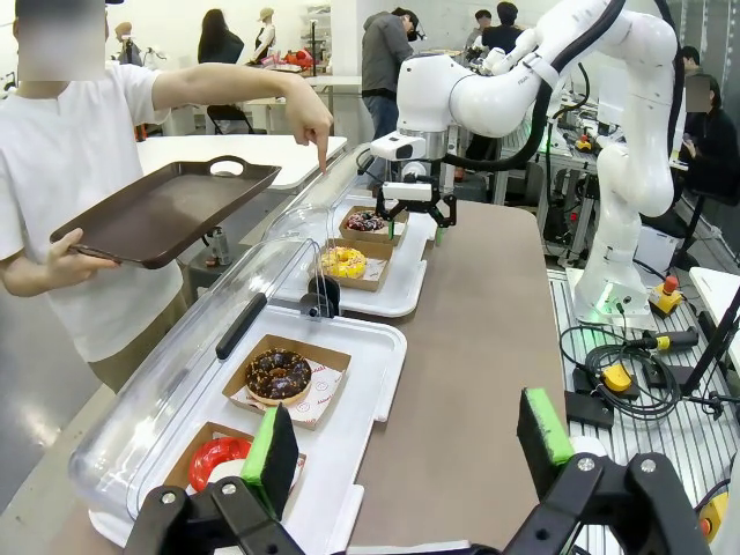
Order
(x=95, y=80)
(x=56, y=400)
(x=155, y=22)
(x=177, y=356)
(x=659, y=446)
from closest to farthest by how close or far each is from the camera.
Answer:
(x=177, y=356), (x=95, y=80), (x=659, y=446), (x=56, y=400), (x=155, y=22)

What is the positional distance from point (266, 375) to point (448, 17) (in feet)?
14.281

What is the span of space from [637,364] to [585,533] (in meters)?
0.439

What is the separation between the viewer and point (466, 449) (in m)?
0.503

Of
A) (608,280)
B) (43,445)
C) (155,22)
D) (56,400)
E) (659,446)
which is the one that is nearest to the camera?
(659,446)

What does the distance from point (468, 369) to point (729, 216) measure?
3958mm

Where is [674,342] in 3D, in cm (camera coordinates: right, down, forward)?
(72.7, 14.1, 80.6)

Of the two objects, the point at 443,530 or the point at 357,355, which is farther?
the point at 357,355

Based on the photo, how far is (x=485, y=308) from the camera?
0.737m

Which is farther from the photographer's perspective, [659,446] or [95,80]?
[659,446]

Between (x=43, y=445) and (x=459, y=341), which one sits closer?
(x=459, y=341)

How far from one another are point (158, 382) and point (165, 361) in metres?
0.027

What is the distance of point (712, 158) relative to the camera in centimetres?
187.6

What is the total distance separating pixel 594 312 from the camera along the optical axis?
36.76 inches

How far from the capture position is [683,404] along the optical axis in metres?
0.699

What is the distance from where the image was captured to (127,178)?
646 mm

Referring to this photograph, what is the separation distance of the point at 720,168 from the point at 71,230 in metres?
3.019

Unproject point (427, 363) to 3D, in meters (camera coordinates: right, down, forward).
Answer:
(0.088, 0.122, 0.628)

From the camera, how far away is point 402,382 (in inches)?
23.45

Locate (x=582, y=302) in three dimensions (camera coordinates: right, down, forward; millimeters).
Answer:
(540, 47, 973)

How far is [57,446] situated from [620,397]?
1.955m

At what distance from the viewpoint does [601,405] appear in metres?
0.703

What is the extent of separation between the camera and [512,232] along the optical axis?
0.977 metres
